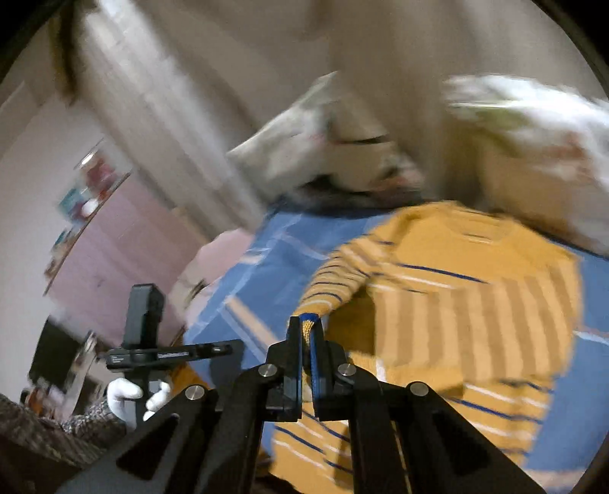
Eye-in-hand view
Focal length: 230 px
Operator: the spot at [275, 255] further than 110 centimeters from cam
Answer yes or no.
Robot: no
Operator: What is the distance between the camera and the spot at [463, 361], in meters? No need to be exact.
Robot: 0.21 meters
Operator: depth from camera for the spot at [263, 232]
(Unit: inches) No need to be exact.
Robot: 26 inches
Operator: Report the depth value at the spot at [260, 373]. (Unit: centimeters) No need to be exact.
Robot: 8 centimeters
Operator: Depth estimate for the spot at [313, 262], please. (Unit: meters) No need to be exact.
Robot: 0.47 meters
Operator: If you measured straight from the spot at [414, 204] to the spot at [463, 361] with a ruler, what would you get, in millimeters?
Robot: 311 millimeters
